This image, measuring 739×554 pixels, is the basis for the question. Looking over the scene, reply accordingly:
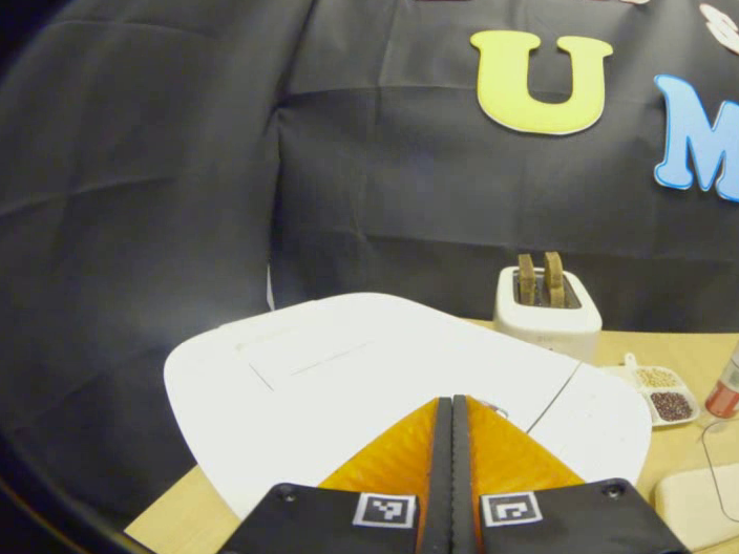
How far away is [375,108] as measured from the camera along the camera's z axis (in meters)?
0.75

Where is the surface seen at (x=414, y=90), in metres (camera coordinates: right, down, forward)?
(0.084, -0.513, 0.696)

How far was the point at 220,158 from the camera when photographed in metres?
0.74

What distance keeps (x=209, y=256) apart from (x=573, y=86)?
0.98 meters

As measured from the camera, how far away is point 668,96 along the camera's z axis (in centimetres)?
41.8

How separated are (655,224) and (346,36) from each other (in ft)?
3.31

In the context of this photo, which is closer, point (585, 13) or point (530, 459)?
point (530, 459)

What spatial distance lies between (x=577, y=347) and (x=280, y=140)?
938 mm

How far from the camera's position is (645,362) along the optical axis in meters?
0.49

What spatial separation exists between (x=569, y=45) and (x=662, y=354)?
0.85 metres

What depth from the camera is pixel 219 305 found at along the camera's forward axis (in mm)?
828

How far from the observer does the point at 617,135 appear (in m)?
0.52

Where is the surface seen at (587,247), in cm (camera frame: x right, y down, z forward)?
(47.8, -7.1, 62.5)

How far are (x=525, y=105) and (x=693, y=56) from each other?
0.53m

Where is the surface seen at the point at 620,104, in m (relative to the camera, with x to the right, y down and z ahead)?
(0.533, -0.439, 0.490)

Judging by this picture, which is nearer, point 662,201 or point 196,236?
point 662,201

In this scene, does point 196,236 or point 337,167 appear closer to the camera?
point 196,236

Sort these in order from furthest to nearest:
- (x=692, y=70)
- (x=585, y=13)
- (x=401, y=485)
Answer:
(x=585, y=13) > (x=692, y=70) > (x=401, y=485)

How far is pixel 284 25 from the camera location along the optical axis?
0.72 meters

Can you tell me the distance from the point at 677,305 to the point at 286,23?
4.669 ft

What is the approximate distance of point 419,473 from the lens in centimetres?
8.8

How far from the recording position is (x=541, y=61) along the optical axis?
548 mm

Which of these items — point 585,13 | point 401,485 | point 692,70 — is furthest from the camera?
point 585,13
